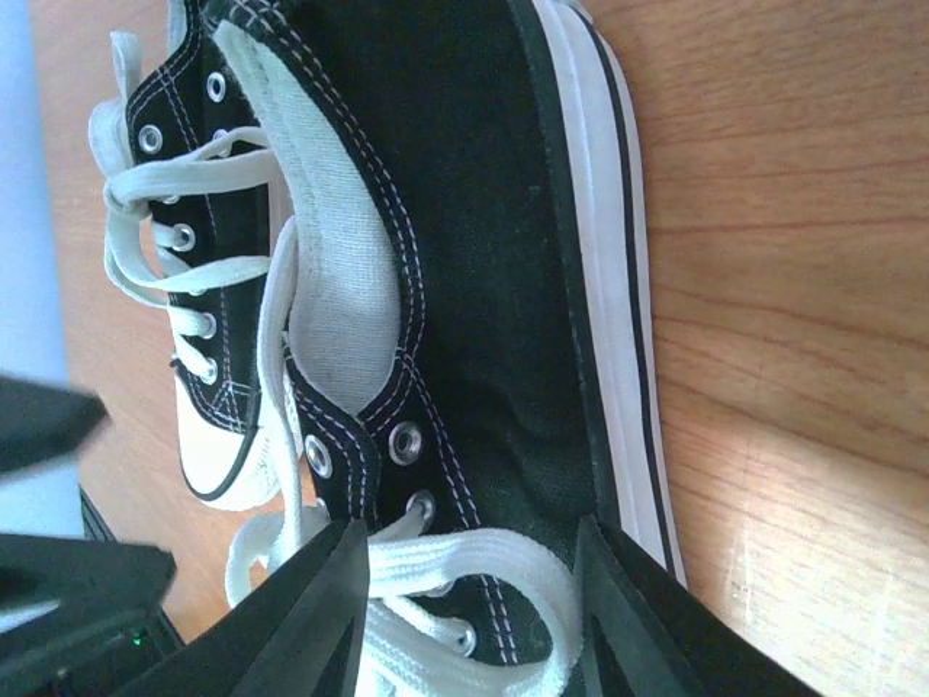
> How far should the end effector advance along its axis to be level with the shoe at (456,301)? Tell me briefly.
1.7 in.
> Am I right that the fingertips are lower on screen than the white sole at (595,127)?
Yes.
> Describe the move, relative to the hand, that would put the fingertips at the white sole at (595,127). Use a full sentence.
You'd move 0.9 in to the right, 2.5 in up and 1.7 in forward.
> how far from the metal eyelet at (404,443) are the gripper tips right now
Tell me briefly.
The fingertips are 1.3 in from the metal eyelet at (404,443).
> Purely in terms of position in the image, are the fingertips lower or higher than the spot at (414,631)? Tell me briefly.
The fingertips are higher in the image.
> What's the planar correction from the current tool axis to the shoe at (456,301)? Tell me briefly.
Move 0.1 in to the left and 1.1 in up.
